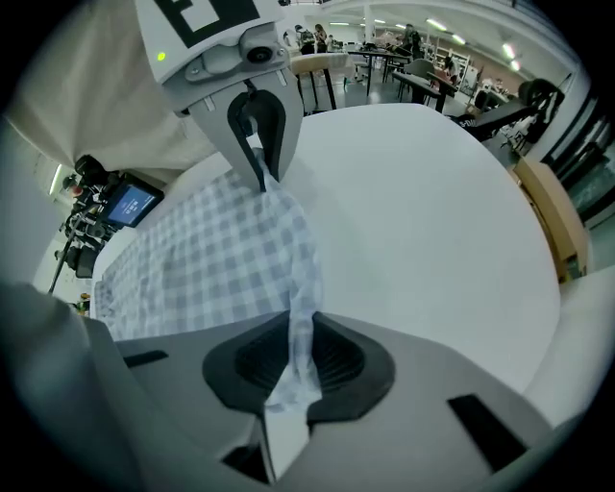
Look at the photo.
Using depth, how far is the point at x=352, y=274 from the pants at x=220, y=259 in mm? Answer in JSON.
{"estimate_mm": 128}
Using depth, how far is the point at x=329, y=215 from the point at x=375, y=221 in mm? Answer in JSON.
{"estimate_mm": 45}
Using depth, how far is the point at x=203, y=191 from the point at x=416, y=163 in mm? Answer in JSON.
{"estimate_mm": 303}
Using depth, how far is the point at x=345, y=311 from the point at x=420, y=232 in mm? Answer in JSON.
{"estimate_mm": 106}
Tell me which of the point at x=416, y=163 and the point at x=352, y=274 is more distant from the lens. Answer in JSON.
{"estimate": "point at x=416, y=163"}
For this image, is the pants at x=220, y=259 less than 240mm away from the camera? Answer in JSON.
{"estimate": true}
